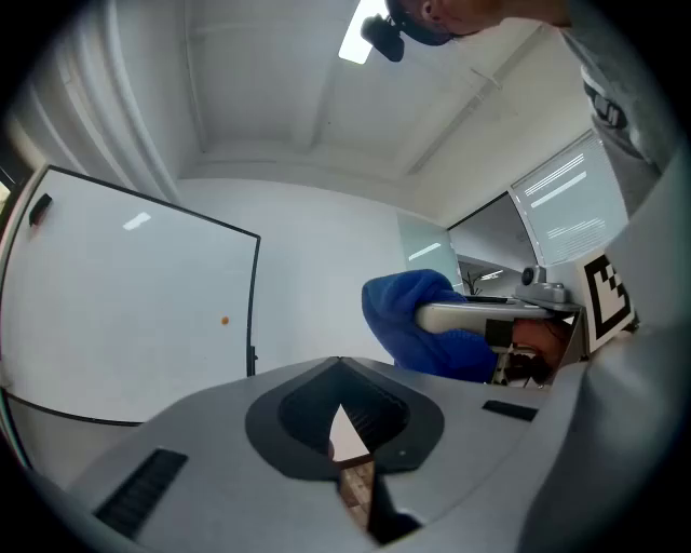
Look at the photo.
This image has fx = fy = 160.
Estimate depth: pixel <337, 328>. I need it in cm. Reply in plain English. 122 centimetres from the camera.
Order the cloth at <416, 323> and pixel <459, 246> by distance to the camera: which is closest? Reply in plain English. The cloth at <416, 323> sits closer.
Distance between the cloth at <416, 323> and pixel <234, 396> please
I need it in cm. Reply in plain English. Close to 12 centimetres.
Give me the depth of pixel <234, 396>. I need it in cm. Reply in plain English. Maybe 5 centimetres.
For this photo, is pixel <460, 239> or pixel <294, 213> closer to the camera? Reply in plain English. Pretty sure it's pixel <294, 213>.
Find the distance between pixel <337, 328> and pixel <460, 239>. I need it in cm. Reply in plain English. Around 224 centimetres.
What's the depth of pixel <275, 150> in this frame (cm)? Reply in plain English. It's about 168 centimetres away.
